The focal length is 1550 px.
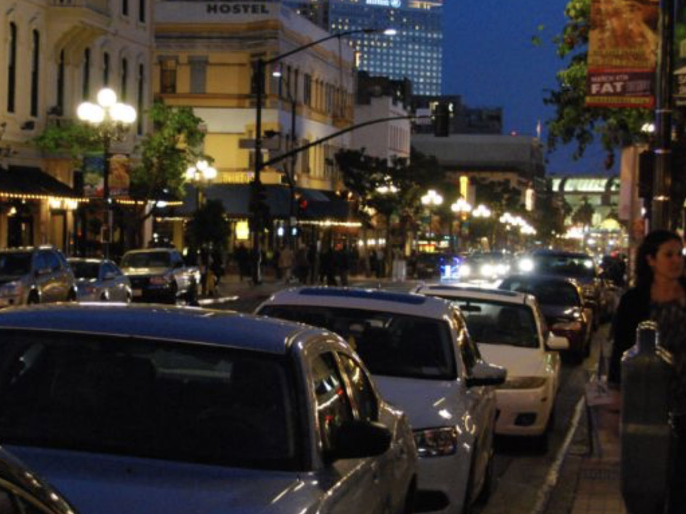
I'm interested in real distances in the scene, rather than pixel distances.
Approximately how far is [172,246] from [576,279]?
1248 inches

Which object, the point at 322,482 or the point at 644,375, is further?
the point at 644,375

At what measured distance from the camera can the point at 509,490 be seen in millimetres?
12856

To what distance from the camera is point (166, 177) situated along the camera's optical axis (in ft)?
166

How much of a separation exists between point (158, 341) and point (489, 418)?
5.19 metres

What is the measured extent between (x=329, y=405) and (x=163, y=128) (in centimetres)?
4576

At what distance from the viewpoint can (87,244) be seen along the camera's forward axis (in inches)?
2099

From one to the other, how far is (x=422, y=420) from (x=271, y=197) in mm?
61151

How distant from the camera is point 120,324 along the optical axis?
6.63 m

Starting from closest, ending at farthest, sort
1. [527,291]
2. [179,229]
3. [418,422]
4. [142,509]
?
[142,509] → [418,422] → [527,291] → [179,229]

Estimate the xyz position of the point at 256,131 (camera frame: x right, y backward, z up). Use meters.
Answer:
(-3.03, -54.25, 4.41)

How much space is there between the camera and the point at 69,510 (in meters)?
3.68

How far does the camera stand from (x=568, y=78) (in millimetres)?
29387

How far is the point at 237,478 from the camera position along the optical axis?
19.2ft

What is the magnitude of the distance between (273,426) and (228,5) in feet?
230

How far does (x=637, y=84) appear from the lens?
1892cm

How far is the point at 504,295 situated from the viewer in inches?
656

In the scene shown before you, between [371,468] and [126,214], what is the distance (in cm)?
4903

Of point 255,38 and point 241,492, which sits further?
point 255,38

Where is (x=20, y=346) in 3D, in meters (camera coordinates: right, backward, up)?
(-1.39, -6.63, -0.38)

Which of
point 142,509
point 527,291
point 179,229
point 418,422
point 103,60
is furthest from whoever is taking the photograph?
point 179,229

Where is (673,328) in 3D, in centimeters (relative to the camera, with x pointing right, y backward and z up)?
(171, -803, -37)

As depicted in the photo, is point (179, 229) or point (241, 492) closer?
point (241, 492)
